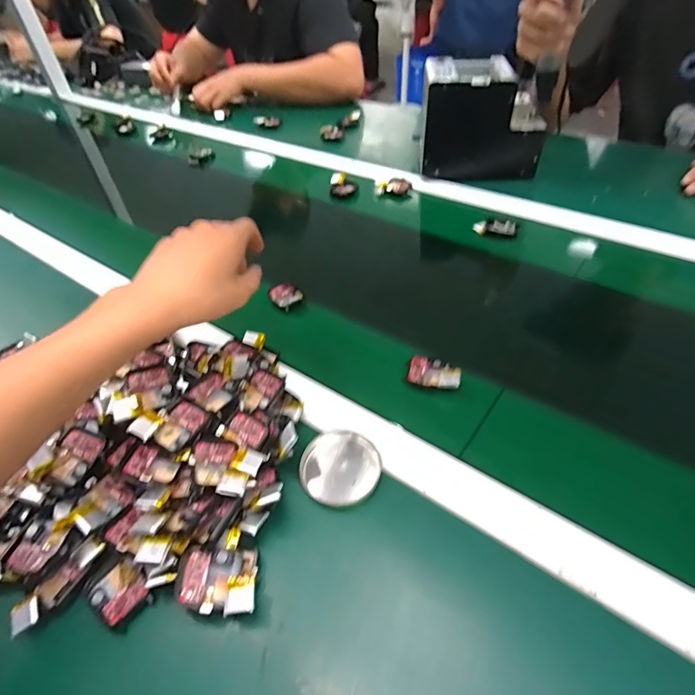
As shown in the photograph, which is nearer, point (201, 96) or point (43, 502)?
point (43, 502)

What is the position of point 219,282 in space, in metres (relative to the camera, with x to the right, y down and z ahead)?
(-0.097, -0.050, 0.338)

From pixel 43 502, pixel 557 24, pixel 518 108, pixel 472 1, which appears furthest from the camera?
pixel 472 1

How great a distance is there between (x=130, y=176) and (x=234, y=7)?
1.733 ft

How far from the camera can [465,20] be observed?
1376 mm

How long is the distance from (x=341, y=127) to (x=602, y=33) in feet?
1.587

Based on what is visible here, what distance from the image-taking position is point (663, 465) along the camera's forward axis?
0.557 m

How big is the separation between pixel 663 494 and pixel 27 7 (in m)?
1.625

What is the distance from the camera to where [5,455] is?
0.244 metres

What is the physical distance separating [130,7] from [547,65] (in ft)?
5.315

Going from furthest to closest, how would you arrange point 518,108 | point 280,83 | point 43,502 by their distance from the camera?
point 280,83, point 518,108, point 43,502

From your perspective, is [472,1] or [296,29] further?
[472,1]

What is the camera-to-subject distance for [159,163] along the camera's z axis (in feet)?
4.017

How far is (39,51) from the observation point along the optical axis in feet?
3.729

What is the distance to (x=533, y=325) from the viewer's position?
94.3cm

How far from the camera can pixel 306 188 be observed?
135.3 centimetres

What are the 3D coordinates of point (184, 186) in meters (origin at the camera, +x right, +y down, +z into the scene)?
(-0.471, -0.466, 1.281)

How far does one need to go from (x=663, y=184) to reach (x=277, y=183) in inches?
39.29

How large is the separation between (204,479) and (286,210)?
3.879ft

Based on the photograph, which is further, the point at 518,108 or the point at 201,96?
the point at 201,96

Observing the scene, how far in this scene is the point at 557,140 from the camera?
0.861 meters

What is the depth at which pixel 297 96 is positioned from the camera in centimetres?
102.6

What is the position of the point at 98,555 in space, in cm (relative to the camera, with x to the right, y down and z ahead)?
(-18.1, 15.1, 32.4)
